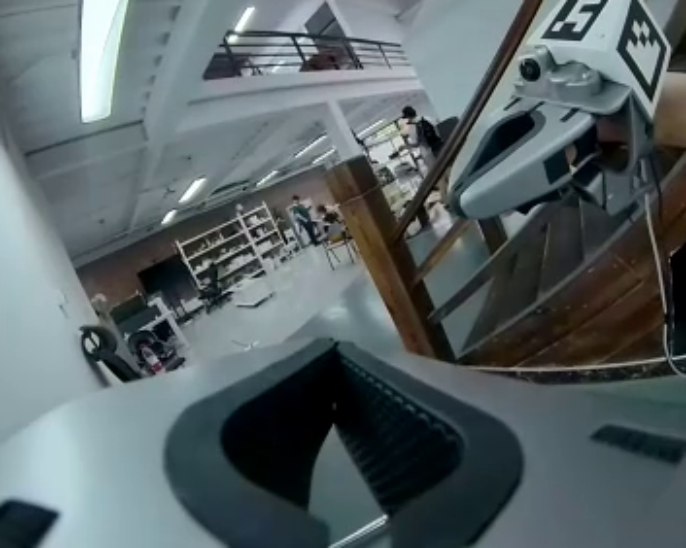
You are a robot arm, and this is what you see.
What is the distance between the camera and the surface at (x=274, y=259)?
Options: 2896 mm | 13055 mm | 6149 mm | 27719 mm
6149 mm
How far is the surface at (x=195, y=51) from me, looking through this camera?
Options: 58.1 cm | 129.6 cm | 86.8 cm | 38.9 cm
129.6 cm
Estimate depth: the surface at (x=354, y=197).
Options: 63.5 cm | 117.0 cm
117.0 cm
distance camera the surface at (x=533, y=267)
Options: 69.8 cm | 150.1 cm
150.1 cm
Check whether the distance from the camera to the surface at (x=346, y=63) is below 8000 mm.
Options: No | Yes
Yes
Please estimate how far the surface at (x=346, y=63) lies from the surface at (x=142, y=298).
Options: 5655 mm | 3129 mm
5655 mm
